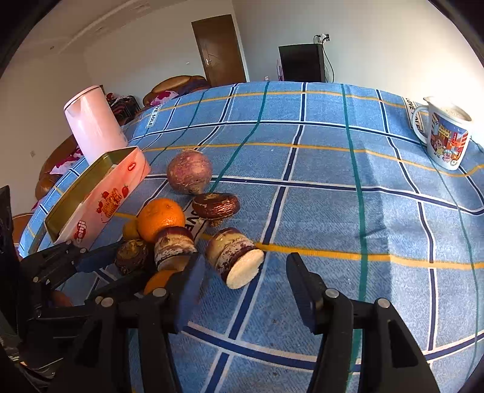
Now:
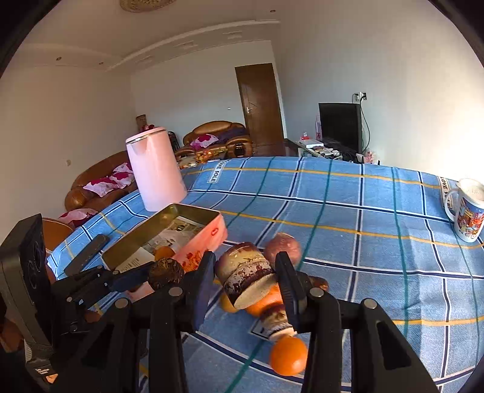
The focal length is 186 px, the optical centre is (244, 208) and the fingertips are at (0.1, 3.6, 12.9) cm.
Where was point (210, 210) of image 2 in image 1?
[130, 148]
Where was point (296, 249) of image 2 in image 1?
[198, 162]
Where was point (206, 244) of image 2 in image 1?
[123, 181]
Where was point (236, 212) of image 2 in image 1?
[164, 147]
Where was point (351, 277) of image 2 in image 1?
[278, 194]
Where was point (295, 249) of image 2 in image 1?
[196, 162]
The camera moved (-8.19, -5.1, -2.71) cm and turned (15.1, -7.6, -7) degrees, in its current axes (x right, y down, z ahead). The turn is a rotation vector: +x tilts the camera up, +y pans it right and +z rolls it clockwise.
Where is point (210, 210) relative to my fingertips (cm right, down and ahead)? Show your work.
In image 1: (130, 148)
Lens distortion: too large to triangulate
Depth ≈ 32.4 cm
Right of the camera ≈ -6.0 cm
Down from the camera ≈ 0.5 cm
From the fingertips = (right, down, depth) - fingertips = (-6.0, 0.5, 32.4) - (0.1, 3.6, 12.9) = (-6.1, -3.1, 19.5) cm
Between the fingers? no
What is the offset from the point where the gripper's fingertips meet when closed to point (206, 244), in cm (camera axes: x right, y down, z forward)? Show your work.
In image 1: (123, 181)
Lens distortion: too large to triangulate
Depth ≈ 27.9 cm
Right of the camera ≈ -5.9 cm
Down from the camera ≈ 5.6 cm
From the fingertips = (right, down, depth) - fingertips = (-5.9, 5.6, 27.9) - (0.1, 3.6, 12.9) = (-6.0, 2.0, 15.0) cm
Between the fingers? no
